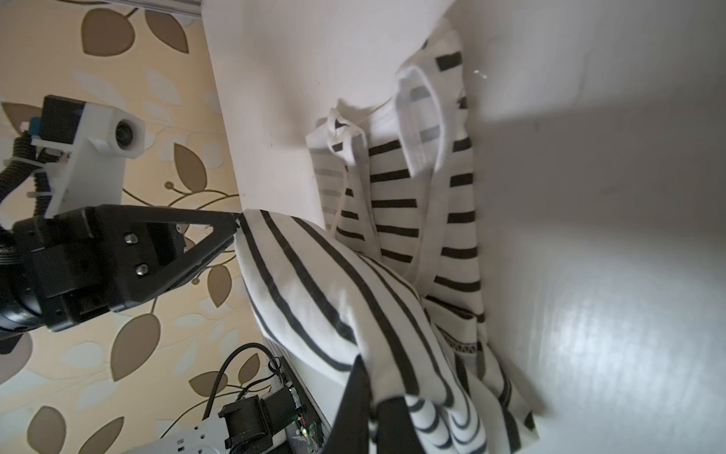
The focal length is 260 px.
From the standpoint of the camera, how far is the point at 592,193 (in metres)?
0.09

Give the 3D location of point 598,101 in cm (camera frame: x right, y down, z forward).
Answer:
(7.9, -4.0, 8.2)

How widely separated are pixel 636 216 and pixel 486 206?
0.05 metres

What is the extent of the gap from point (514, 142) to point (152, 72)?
2.473ft

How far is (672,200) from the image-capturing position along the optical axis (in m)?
0.07

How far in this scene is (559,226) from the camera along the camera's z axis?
0.330 feet

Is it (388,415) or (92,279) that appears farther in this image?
(92,279)

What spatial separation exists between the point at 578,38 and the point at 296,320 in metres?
0.15

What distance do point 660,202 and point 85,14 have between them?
84.0 cm

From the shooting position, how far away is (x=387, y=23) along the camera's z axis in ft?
0.48

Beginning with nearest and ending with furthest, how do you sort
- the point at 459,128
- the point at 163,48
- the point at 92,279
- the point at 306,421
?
the point at 459,128 → the point at 92,279 → the point at 306,421 → the point at 163,48

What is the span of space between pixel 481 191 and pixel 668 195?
61 millimetres

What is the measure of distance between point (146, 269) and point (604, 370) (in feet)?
0.85

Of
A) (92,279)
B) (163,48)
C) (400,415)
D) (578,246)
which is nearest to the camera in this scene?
(400,415)

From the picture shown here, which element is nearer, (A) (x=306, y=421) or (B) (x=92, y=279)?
(B) (x=92, y=279)

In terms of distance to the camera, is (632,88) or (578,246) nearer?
(632,88)

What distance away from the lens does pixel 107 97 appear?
53.7cm

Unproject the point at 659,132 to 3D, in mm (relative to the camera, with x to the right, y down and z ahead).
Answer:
(89, -27, 73)

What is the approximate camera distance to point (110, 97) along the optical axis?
1.766ft

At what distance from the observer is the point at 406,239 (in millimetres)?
168

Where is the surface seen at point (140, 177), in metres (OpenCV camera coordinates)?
(-0.497, -0.105, 0.588)

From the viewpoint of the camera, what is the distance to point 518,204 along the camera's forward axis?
111 millimetres

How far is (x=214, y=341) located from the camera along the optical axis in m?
0.74
